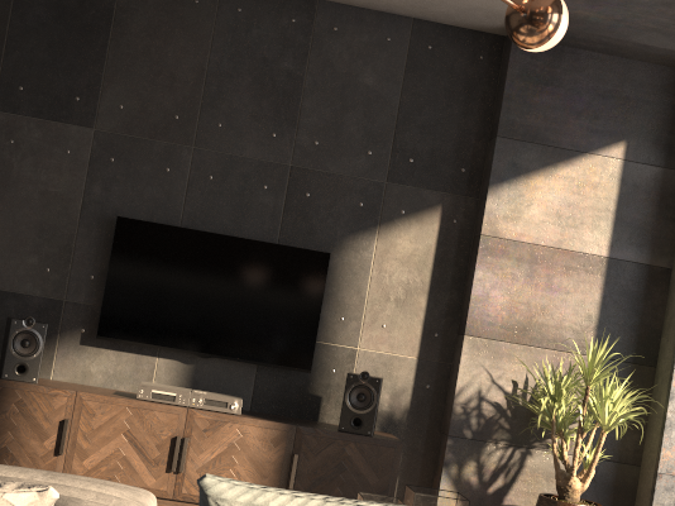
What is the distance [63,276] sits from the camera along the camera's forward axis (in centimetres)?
655

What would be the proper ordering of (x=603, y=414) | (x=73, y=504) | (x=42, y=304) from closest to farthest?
1. (x=73, y=504)
2. (x=603, y=414)
3. (x=42, y=304)

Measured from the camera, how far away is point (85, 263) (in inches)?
258

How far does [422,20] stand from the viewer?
6854 mm

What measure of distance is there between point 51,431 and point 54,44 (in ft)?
7.46

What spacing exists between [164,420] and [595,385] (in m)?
2.35

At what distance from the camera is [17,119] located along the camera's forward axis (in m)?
6.58

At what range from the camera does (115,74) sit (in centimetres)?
665

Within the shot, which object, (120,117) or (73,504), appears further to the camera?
(120,117)

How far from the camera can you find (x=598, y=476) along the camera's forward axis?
660 cm

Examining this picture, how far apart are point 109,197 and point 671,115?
3.41 meters

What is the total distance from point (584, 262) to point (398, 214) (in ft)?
3.77

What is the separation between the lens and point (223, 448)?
6066mm

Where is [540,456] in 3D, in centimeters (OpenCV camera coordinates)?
(121, 121, 658)

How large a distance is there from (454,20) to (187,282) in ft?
7.34

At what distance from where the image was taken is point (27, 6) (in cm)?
662

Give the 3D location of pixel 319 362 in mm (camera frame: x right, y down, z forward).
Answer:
(-109, 657, 6670)

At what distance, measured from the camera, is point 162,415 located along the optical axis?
6.04m

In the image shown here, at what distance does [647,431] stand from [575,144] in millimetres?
1773

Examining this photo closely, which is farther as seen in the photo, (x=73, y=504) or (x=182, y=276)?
(x=182, y=276)

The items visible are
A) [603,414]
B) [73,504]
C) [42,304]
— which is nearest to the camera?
[73,504]

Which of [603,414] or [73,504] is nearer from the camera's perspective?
[73,504]

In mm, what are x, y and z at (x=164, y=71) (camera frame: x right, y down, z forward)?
(-1020, -1070, 6678)
